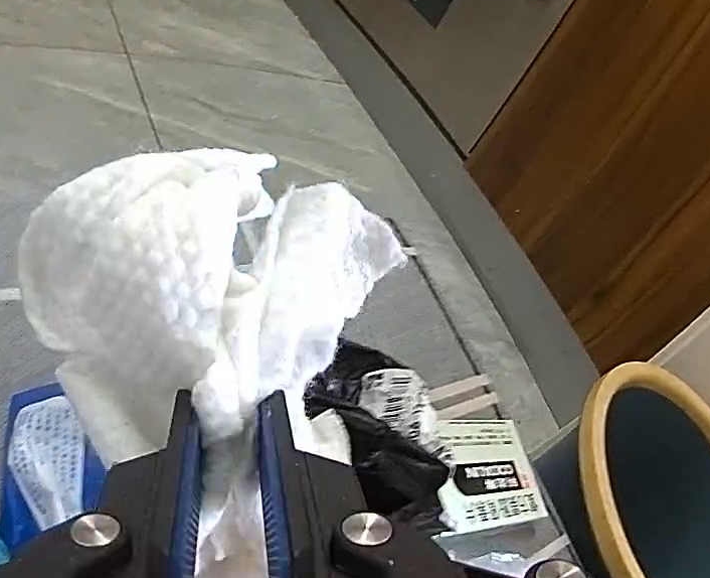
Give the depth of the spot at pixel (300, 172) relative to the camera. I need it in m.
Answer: 0.90 meters
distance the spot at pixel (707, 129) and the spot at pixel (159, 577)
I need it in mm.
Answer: 745 millimeters
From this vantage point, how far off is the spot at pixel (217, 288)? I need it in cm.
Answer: 11 centimeters
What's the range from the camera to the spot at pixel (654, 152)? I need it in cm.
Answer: 69 centimeters
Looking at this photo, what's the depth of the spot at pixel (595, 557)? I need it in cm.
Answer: 37 centimeters
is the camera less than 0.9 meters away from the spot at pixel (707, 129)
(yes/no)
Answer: yes
